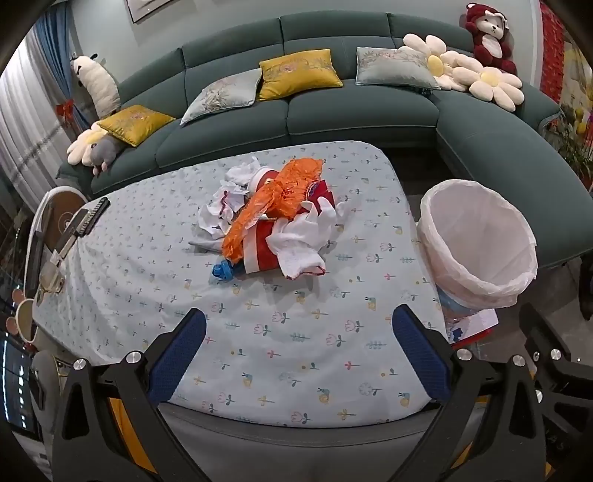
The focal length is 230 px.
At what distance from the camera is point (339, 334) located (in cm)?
26.6

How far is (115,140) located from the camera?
3.188 feet

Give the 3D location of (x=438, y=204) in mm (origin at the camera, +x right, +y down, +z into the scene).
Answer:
(272, -71, 376)

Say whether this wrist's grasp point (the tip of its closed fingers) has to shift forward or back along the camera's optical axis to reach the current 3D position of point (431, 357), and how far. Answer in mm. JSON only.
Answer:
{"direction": "back", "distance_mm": 61}

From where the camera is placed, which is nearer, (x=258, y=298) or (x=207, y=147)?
(x=258, y=298)

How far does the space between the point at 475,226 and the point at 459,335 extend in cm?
26.1

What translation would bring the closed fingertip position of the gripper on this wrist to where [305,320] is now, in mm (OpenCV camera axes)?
(11, 68, 156)

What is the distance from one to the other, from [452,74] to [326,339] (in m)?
1.596

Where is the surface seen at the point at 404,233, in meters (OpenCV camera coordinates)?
(0.173, -0.013, 0.339)

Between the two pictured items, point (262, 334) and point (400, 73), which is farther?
point (400, 73)

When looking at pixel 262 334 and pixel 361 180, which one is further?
pixel 361 180

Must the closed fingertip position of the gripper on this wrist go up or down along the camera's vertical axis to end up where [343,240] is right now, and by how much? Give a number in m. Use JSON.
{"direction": "up", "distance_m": 0.037}

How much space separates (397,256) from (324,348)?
0.558ft

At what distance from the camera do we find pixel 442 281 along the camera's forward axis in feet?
0.929

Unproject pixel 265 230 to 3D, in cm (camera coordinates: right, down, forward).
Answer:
(-4.6, -1.6, 33.7)

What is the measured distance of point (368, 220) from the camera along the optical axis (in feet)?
1.215

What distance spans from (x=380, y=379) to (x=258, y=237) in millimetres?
259

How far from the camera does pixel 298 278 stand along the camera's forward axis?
12.86 inches

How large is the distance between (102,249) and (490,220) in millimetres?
961

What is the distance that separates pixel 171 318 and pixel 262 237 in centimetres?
20.1

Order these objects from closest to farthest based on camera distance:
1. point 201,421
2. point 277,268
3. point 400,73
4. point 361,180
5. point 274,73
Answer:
point 201,421
point 277,268
point 361,180
point 400,73
point 274,73

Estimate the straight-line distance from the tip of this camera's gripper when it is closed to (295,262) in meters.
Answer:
0.169

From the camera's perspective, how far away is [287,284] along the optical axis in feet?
1.060

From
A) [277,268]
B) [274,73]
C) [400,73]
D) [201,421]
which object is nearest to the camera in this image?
[201,421]

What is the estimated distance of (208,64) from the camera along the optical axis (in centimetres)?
110.4

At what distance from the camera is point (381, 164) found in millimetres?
459

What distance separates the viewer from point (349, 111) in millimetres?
826
